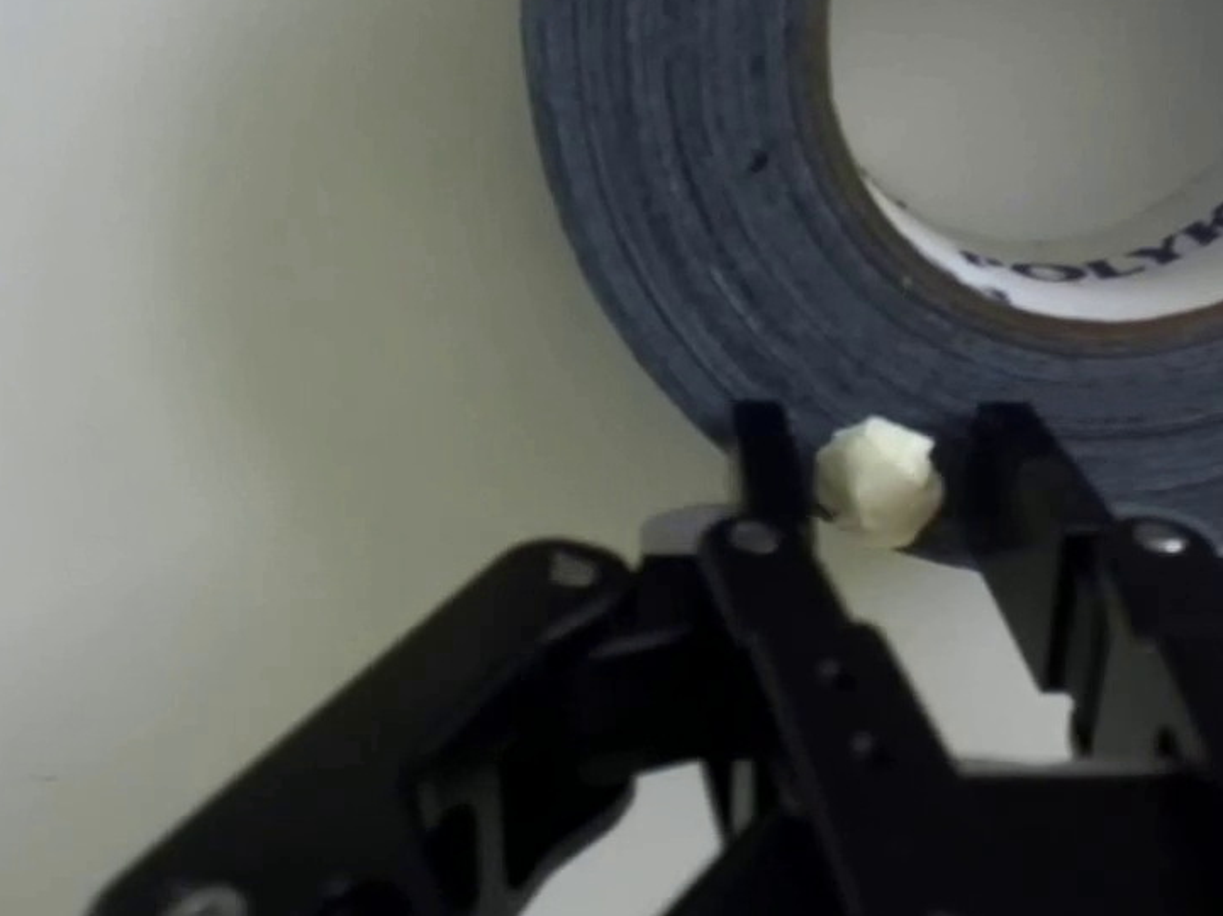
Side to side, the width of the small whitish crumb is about 2 cm.
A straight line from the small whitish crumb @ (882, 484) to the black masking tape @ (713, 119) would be 5 cm long.
